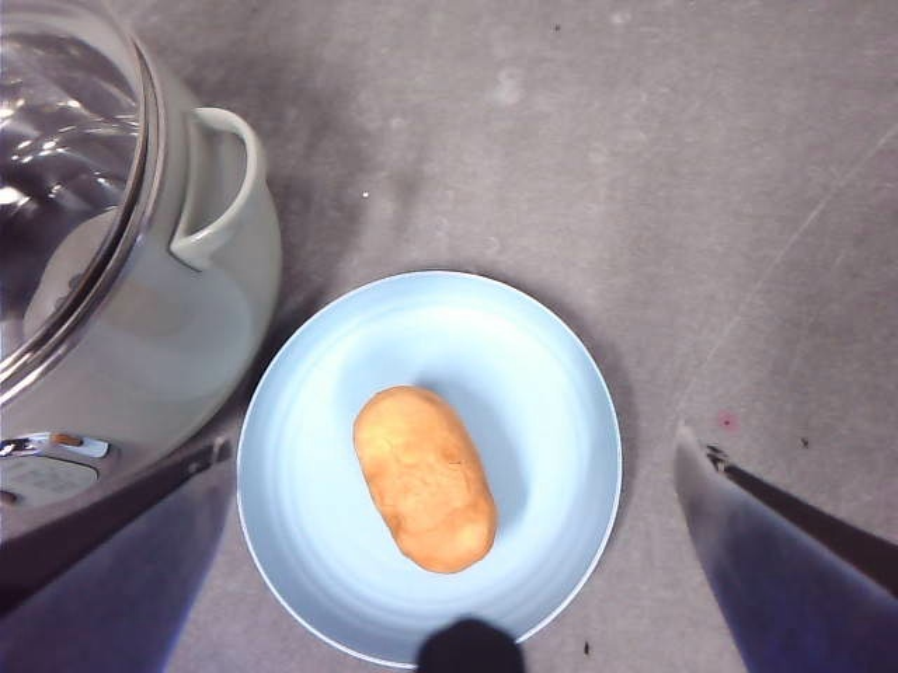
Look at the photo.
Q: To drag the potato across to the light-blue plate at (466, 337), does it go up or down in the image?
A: up
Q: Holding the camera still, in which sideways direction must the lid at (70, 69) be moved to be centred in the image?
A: right
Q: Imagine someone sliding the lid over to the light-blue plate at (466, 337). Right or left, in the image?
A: right
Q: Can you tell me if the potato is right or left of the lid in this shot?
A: right
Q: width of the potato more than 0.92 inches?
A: yes
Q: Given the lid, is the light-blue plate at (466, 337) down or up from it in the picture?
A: down
